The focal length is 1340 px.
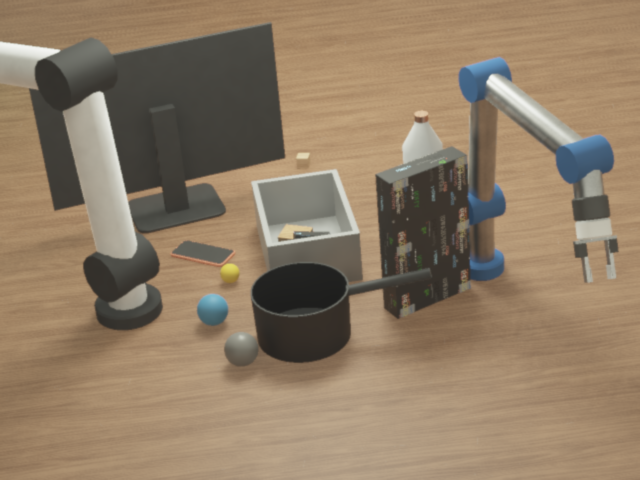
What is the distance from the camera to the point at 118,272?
9.084 feet

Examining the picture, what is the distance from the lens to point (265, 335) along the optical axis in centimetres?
269.6

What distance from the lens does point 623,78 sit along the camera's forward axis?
146.05 inches

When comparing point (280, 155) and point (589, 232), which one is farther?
point (280, 155)

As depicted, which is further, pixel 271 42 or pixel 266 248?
pixel 271 42

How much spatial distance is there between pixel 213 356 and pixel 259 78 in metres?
0.764

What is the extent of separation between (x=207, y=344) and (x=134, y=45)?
5.505ft

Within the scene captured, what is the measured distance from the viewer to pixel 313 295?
2835mm

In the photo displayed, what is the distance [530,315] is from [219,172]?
894 mm

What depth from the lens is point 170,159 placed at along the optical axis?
124.79 inches

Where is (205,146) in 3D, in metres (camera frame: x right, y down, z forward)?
(-0.274, -0.224, 3.214)

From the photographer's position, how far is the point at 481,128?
270.9 centimetres

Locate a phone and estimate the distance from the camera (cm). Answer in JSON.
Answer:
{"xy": [203, 253], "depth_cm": 306.9}

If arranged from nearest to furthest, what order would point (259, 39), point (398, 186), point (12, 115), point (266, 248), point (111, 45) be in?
point (398, 186) < point (266, 248) < point (259, 39) < point (12, 115) < point (111, 45)

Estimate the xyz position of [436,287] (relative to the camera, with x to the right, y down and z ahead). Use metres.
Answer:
(0.244, 0.100, 2.817)

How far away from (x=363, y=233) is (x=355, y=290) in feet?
1.380

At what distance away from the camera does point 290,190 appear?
3.125 metres

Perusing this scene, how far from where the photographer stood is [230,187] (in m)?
3.347
